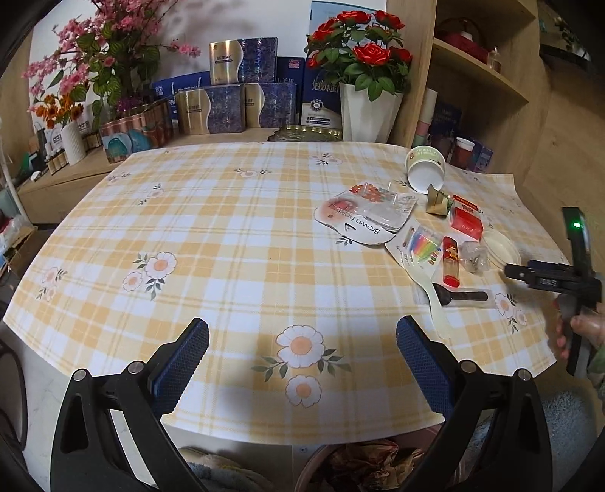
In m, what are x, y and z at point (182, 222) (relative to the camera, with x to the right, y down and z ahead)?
(-0.157, -0.039, 0.280)

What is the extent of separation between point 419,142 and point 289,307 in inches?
24.21

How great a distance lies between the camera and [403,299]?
0.713ft

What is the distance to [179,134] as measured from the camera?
2.238 ft

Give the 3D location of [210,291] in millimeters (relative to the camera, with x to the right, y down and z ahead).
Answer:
(-86, 38, 209)

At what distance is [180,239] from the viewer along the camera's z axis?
0.257 metres

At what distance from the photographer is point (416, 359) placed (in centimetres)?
8.1

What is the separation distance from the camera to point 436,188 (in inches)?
14.57

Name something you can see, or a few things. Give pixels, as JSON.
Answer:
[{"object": "brown bin", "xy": [363, 466]}]

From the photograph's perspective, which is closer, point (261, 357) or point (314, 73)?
point (261, 357)

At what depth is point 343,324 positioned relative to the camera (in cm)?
19.5

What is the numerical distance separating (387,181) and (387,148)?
0.643 feet

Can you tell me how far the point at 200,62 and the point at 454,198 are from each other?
0.976m

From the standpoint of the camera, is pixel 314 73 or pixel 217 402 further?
pixel 314 73

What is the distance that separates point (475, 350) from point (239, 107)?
2.610 feet

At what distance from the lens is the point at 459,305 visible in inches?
8.39

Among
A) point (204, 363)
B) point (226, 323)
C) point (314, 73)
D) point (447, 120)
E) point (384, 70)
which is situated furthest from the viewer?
point (447, 120)

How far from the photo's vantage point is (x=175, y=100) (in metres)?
0.601
